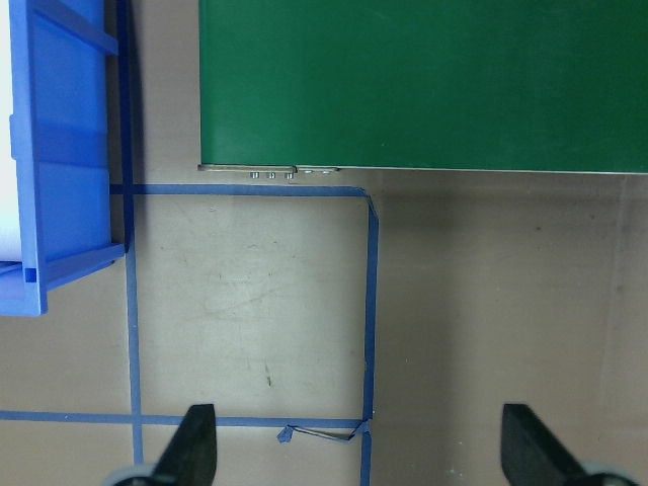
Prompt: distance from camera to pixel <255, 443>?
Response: 489 millimeters

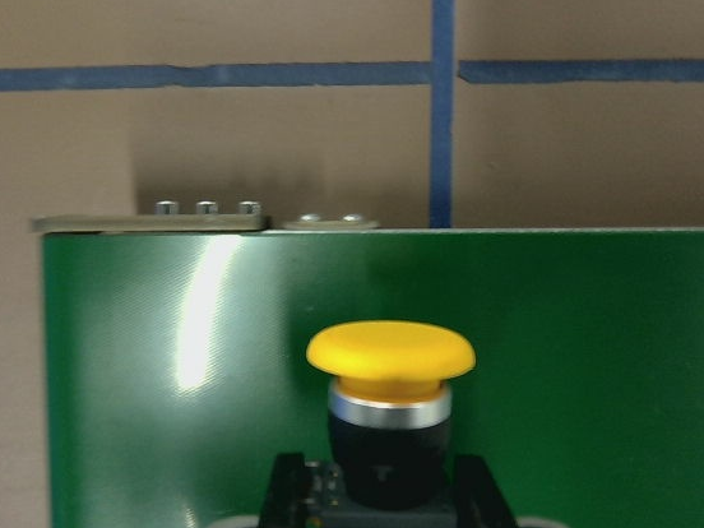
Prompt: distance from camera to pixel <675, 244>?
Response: 203 millimeters

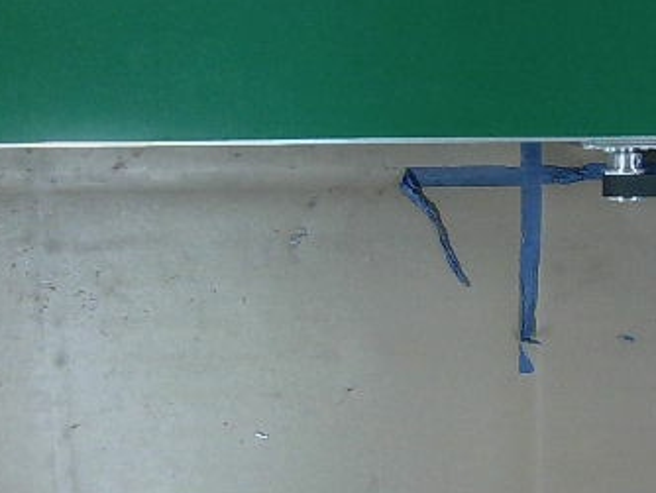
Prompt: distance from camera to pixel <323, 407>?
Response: 477 millimeters

